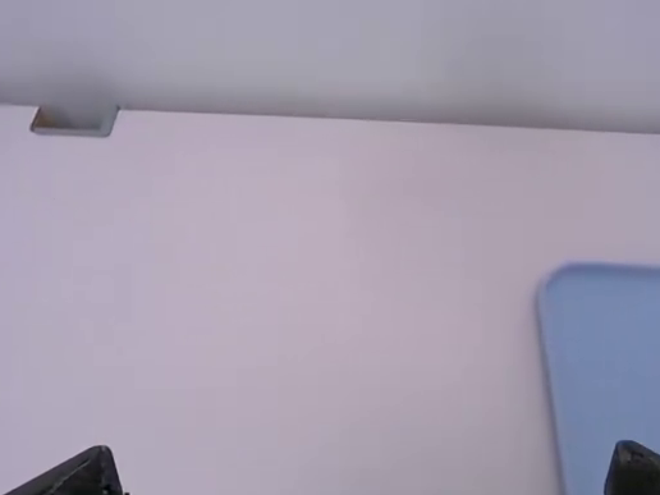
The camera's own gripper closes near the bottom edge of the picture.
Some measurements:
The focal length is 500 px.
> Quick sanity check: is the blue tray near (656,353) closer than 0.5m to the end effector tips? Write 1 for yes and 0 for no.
1
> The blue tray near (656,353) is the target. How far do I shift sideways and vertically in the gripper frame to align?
right 0.193m, down 0.108m
